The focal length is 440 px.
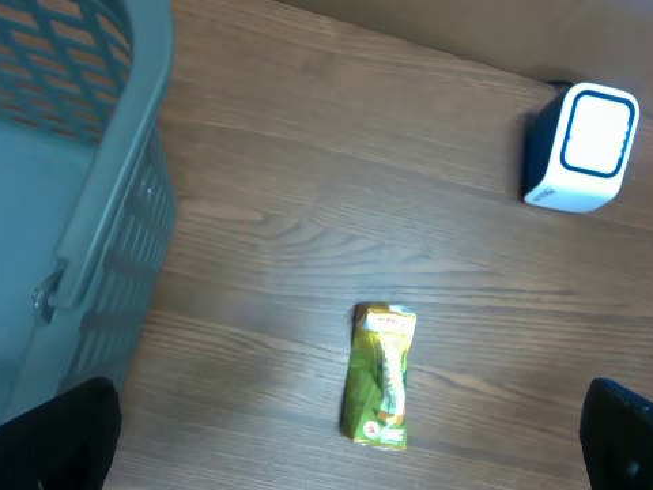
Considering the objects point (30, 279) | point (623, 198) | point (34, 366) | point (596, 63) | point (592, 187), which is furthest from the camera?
point (623, 198)

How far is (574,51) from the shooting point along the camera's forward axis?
1.601 feet

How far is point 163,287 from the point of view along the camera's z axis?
449mm

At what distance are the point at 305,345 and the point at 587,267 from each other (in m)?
0.343

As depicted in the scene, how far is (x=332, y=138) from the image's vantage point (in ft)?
1.636

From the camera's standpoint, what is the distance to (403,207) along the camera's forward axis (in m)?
0.494

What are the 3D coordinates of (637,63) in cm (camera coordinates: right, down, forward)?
(35.3, -20.6, 48.3)

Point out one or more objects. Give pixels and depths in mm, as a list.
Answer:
- green packet [381, 374]: 419 mm
- basket [29, 191]: 440 mm
- scanner [581, 147]: 455 mm

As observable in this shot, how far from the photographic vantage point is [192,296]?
450 mm

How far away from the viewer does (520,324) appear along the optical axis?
0.487 meters

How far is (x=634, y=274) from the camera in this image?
0.515 metres

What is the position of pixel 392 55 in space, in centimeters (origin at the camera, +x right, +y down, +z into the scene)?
(7.9, -22.7, 52.6)

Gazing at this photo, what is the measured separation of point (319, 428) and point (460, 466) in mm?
155

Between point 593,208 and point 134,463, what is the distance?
55.1cm

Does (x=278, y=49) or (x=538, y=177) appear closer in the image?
(x=538, y=177)

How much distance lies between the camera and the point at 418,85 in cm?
52.4

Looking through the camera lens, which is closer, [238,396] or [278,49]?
[238,396]

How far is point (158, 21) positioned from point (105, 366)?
0.243 meters
